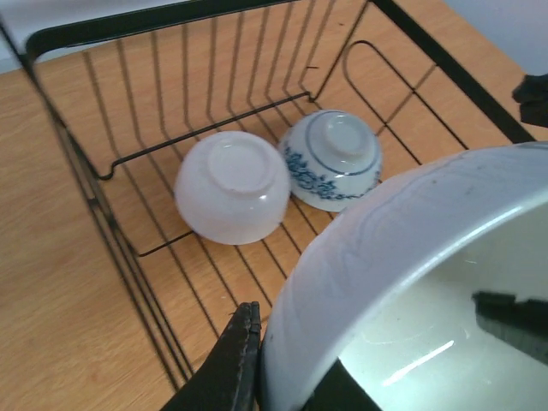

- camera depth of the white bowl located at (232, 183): 280 millimetres.
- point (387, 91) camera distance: 489 millimetres.
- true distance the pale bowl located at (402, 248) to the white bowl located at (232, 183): 229 millimetres.
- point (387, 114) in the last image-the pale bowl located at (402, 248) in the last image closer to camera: The pale bowl located at (402, 248) in the last image.
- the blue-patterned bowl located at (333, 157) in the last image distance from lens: 319 millimetres.
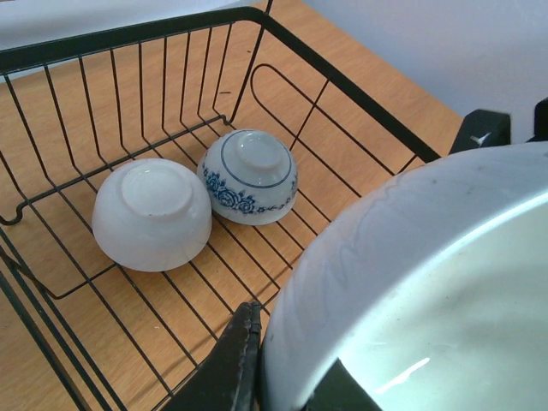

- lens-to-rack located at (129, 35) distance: 274 millimetres.
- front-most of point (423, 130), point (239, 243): Point (239, 243).
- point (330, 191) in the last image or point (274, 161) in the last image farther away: Point (330, 191) in the last image.
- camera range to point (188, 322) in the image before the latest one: 295 millimetres.
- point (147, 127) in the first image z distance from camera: 372 millimetres.
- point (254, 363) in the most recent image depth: 63 millimetres.
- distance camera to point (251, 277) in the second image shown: 352 millimetres.
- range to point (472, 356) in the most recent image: 121 millimetres.
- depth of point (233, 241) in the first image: 301 millimetres.
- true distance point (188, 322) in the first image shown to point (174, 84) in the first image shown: 278 millimetres.
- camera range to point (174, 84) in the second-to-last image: 408 millimetres.
